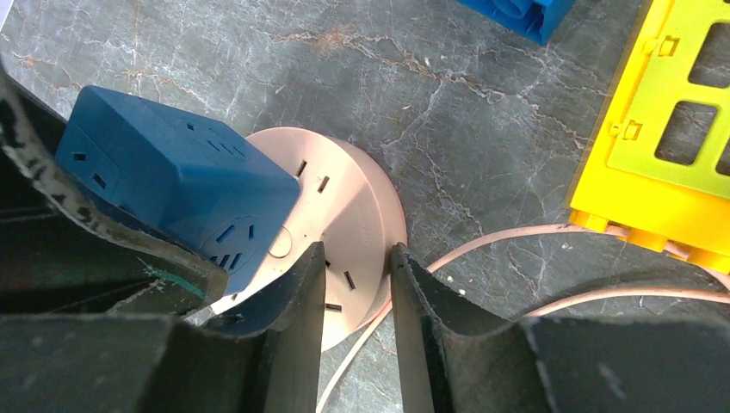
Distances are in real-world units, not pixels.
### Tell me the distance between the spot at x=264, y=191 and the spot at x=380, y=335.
About 88 millimetres, straight-line.

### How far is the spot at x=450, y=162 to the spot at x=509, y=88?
Around 38 millimetres.

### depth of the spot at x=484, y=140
Somewhere near 156 millimetres.

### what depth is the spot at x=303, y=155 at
Estimated at 157 millimetres.

